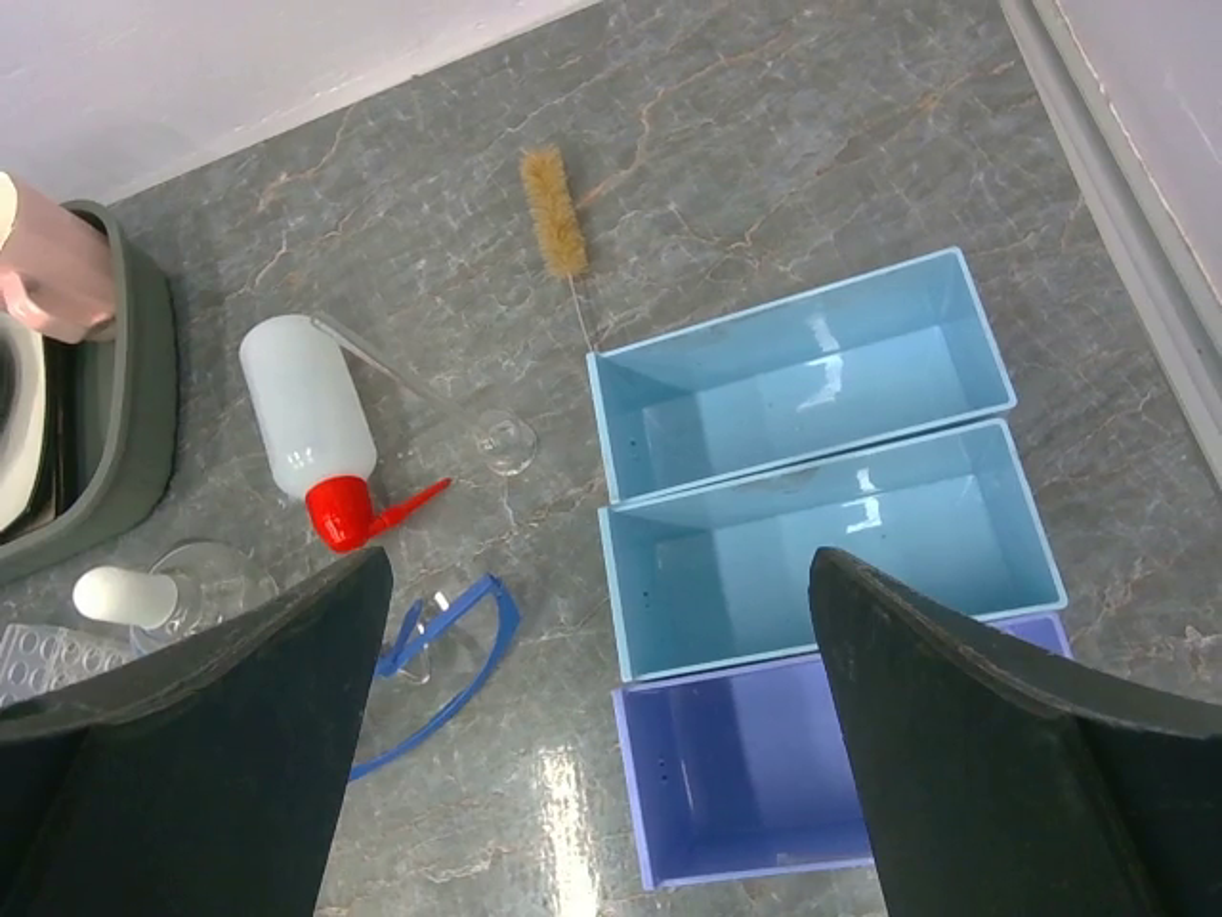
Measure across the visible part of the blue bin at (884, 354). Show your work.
True span ≈ 16.7 cm
Opposite edges: (600, 441), (988, 326)
Span in the image = √((988 − 600)² + (441 − 326)²) = 405 px
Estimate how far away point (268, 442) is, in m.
0.431
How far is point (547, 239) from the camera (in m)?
0.447
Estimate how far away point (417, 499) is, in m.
0.430
